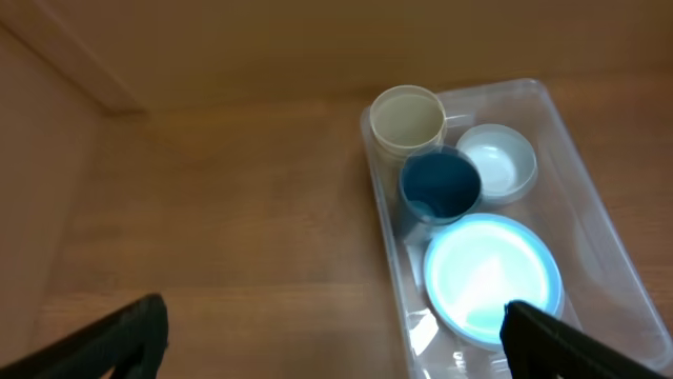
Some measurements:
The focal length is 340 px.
Could you tell me how far to the left or right the blue cup is from the fingers?
A. right: 13.6 cm
B. left: 13.6 cm
A
Along the direction of approach, how far does the blue cup lie ahead of the tips?
A. 56.9 cm
B. 34.6 cm
B
